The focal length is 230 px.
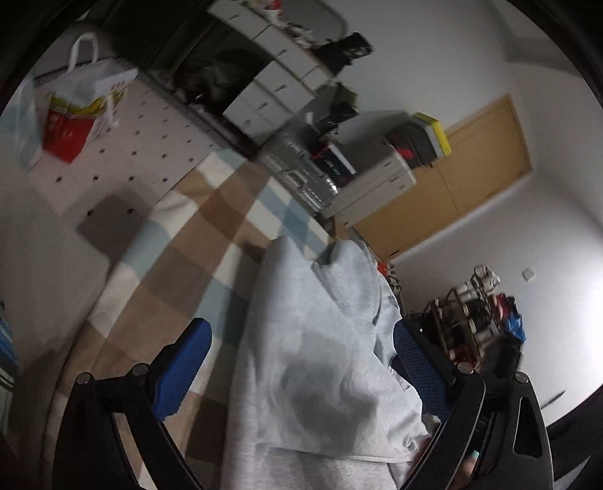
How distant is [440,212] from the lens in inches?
68.23

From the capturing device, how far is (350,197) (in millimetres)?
1294

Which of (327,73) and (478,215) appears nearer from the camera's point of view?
(327,73)

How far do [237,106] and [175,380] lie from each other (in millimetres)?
1315

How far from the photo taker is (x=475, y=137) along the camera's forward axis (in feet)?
4.083

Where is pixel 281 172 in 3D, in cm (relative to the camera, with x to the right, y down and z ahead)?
(-8.9, -39.1, 104.2)

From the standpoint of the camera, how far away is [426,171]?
1530 millimetres

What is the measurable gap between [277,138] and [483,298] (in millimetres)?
1450

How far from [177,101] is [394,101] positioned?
4.489 ft

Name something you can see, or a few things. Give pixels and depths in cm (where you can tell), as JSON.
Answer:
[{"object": "shopping bag", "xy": [79, 109]}, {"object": "silver suitcase", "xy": [302, 177], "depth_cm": 104.8}, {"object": "wooden door", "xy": [471, 170], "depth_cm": 142.8}, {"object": "checked blanket", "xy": [211, 241]}, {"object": "grey sweatshirt", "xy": [320, 362]}]

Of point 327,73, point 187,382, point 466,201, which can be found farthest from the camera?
point 466,201

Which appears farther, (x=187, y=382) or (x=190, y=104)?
(x=190, y=104)

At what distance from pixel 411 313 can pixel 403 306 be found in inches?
5.74

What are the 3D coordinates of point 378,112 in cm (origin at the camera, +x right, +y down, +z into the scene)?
(53.8, -97.6, 130.1)

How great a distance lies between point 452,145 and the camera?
1.343 m

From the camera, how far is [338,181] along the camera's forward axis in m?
1.081

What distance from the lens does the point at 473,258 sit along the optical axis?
146.1 cm

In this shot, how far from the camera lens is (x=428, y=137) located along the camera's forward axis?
3.504ft
